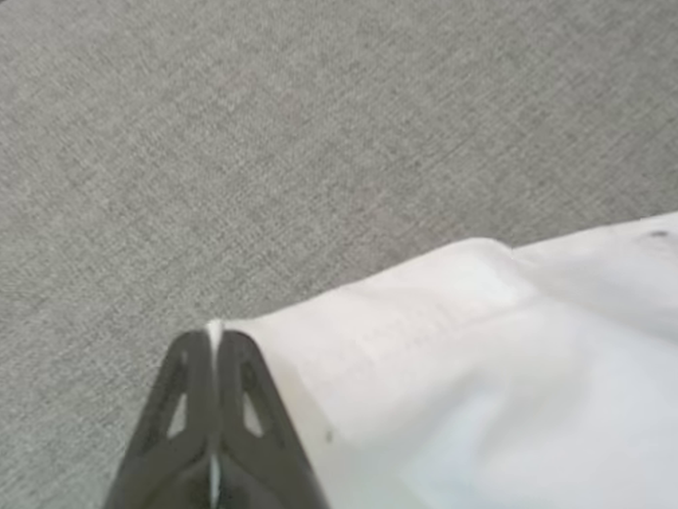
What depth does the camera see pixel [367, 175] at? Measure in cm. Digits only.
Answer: 15.7
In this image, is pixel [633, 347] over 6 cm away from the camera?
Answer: yep
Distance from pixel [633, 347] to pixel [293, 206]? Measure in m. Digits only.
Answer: 0.076
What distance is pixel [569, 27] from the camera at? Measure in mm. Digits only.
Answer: 177
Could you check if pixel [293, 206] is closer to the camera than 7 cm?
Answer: nope
